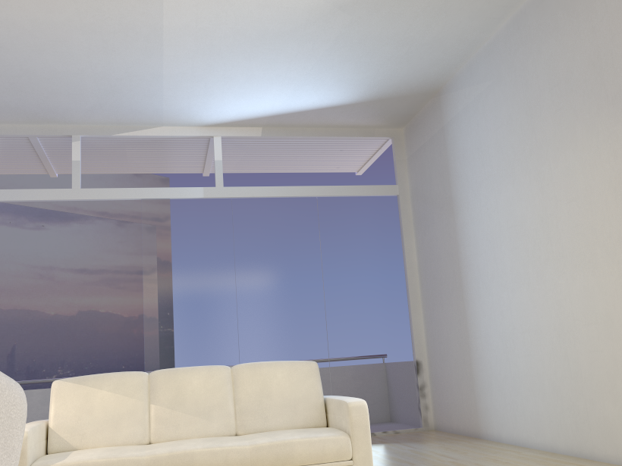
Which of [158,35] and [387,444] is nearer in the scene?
[158,35]

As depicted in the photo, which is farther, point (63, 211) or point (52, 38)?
point (63, 211)

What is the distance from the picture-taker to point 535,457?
200 inches

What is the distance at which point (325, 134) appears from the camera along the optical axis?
803cm

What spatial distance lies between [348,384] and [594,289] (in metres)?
3.47

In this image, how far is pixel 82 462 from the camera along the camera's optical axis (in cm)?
389

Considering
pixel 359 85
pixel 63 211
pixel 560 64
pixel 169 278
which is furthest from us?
pixel 63 211

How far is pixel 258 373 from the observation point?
485 cm

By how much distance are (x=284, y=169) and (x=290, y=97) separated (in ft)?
7.65

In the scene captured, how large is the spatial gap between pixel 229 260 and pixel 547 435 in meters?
3.77

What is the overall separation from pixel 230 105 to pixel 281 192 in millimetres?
1191

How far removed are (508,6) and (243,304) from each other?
405 centimetres

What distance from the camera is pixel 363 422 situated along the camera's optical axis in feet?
14.0

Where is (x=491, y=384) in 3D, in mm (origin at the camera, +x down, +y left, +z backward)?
(1401, -1671, -6202)

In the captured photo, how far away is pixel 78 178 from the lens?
7326 mm

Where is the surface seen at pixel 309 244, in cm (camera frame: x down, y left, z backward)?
(13, 1, -774)

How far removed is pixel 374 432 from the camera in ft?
24.5

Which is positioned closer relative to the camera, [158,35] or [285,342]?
[158,35]

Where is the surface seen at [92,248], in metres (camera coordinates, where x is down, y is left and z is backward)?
(0.31, 4.24, -13.14)

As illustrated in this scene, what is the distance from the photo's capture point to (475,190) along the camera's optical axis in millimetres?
6398

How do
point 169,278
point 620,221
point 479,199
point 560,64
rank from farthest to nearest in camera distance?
point 169,278 > point 479,199 > point 560,64 > point 620,221

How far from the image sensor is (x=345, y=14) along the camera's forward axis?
5.47 metres

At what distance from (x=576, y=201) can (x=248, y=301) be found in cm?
383
